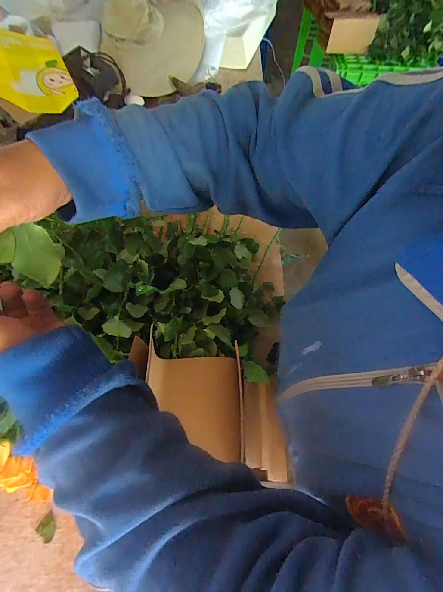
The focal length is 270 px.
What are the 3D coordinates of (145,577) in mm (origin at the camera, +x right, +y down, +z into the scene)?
(-44, 165, 161)

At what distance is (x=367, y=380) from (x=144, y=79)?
142.7 centimetres

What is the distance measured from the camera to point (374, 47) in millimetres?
1252

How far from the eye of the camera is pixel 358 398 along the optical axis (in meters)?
0.227

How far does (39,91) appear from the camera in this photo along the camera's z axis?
80.0 centimetres

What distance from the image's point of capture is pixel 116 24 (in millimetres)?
889

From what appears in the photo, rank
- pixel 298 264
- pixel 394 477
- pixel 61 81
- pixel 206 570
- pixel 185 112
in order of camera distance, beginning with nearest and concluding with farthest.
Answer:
pixel 206 570 < pixel 394 477 < pixel 185 112 < pixel 298 264 < pixel 61 81

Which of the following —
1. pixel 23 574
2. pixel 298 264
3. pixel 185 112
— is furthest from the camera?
pixel 298 264

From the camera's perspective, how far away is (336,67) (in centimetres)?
127.5

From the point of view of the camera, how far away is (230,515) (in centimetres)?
18.9

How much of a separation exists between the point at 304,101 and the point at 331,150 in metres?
0.059

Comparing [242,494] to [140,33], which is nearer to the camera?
[242,494]

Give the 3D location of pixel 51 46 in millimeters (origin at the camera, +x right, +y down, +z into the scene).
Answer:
(-570, -839, 903)

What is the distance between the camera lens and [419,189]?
0.196m

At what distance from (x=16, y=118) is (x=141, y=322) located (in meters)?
0.806

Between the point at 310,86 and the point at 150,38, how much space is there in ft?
3.329

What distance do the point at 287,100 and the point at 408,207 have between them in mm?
163

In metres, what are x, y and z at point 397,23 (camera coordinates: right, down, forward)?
(0.831, -1.287, 1.226)

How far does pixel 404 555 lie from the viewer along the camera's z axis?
0.147 m

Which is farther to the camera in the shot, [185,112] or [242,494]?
[185,112]

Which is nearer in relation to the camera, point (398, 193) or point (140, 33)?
point (398, 193)

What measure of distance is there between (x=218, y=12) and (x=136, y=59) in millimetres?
363

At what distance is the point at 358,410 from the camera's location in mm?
224
